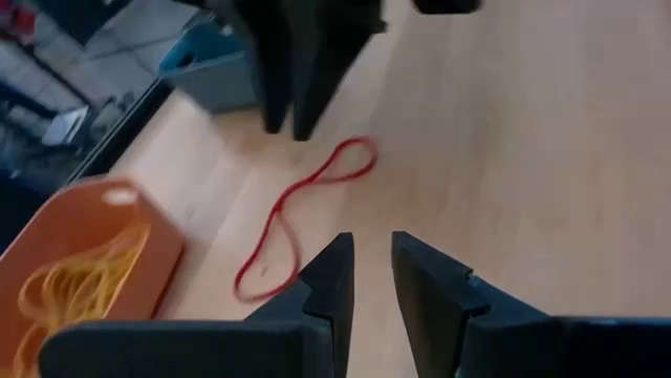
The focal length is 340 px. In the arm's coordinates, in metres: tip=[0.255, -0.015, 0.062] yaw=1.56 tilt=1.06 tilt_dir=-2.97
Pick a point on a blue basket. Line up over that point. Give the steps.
Blue basket: at (206, 68)
Going straight down, the gripper lands at: (408, 325)
Gap right in the picture ≈ -0.141 m
Gap up in the picture ≈ 0.219 m
Picture right, in the arm's axes = (cos(yaw), sin(yaw)) = (cos(1.56), sin(1.56)) = (0.011, 1.000)
Picture up, in the arm's axes = (-sin(yaw), cos(yaw)) = (-1.000, 0.011)
Move = gap right * picture right + gap up * picture up = -0.141 * (0.011, 1.000) + 0.219 * (-1.000, 0.011) = (-0.221, -0.139) m
New position = tip + move = (0.255, -0.015) + (-0.221, -0.139) = (0.034, -0.154) m
Distance to move = sqrt((-0.221)^2 + (-0.139)^2) = 0.261 m
Lined up before the move (within 0.02 m)? 0.261 >= 0.02, so no
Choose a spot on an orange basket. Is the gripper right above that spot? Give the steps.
Orange basket: at (89, 211)
Going straight down, the gripper lands at: (408, 325)
Gap right in the picture ≈ -0.231 m
Gap up in the picture ≈ 0.101 m
Picture right, in the arm's axes = (cos(yaw), sin(yaw)) = (cos(1.56), sin(1.56)) = (0.011, 1.000)
Picture up, in the arm's axes = (-sin(yaw), cos(yaw)) = (-1.000, 0.011)
Move = gap right * picture right + gap up * picture up = -0.231 * (0.011, 1.000) + 0.101 * (-1.000, 0.011) = (-0.104, -0.230) m
New position = tip + move = (0.255, -0.015) + (-0.104, -0.230) = (0.151, -0.245) m
Distance to move = sqrt((-0.104)^2 + (-0.230)^2) = 0.252 m
Lined up (within 0.02 m)? 0.252 >= 0.02, so no
